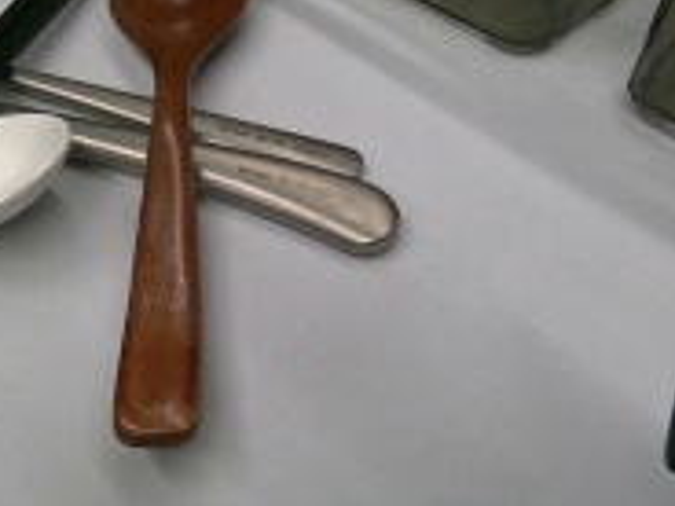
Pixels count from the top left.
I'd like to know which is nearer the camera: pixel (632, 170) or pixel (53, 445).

Pixel (53, 445).

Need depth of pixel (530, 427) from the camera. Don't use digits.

Sixteen centimetres.

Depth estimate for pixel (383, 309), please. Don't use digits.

Seventeen centimetres.

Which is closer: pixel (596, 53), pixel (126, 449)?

Pixel (126, 449).

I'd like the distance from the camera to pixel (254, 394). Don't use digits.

Sixteen centimetres.

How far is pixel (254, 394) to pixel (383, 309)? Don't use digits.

Three centimetres.

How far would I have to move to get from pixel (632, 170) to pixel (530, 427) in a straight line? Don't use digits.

Eight centimetres.

